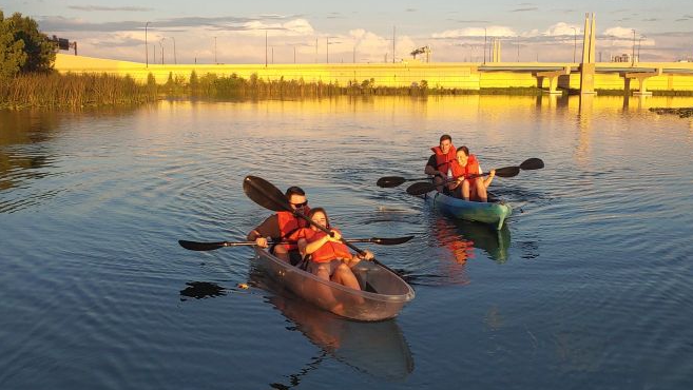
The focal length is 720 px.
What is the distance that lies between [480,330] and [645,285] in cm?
347

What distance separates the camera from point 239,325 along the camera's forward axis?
30.6 feet

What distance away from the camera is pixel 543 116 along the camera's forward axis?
6031 centimetres

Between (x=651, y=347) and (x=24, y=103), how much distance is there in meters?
55.3

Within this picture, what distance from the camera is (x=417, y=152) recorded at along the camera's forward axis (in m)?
31.6

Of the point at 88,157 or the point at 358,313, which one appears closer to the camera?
the point at 358,313

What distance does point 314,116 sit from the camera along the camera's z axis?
2106 inches

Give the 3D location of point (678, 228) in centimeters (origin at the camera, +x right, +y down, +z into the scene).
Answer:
(697, 70, 1514)

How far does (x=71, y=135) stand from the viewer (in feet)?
113

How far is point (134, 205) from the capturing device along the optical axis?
688 inches

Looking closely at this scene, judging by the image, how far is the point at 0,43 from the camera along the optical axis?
204 feet

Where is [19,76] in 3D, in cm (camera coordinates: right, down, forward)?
(-2783, -1010, 6189)

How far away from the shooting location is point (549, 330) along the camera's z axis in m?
9.10

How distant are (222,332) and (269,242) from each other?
8.29 ft

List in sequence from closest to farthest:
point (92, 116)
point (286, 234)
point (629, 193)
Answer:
point (286, 234)
point (629, 193)
point (92, 116)

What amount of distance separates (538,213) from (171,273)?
9.25m

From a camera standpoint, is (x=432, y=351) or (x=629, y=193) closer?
(x=432, y=351)

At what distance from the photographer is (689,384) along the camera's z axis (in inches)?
295

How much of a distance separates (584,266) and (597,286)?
1201 millimetres

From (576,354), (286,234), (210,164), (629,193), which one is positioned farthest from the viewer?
(210,164)

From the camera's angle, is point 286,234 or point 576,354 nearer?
point 576,354

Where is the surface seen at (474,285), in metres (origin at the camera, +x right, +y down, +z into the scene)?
(1.99, 1.40, 11.25)

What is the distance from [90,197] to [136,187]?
6.41 feet
